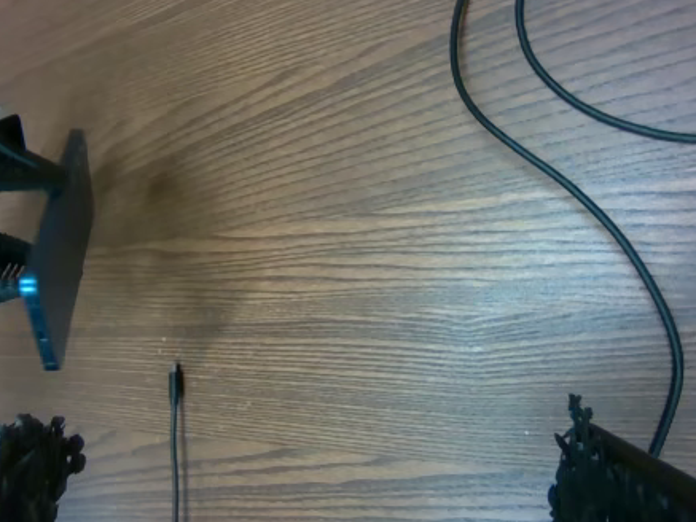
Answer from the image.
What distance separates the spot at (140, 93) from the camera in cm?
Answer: 46.3
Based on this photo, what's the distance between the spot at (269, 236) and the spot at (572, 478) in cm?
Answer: 32.0
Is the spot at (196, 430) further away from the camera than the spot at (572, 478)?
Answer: yes
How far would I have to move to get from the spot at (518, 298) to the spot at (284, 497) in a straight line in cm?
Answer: 21.7
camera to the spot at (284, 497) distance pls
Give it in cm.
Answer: 37.2
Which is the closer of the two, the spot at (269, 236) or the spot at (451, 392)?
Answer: spot at (451, 392)
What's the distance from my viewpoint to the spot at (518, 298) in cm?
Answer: 31.6
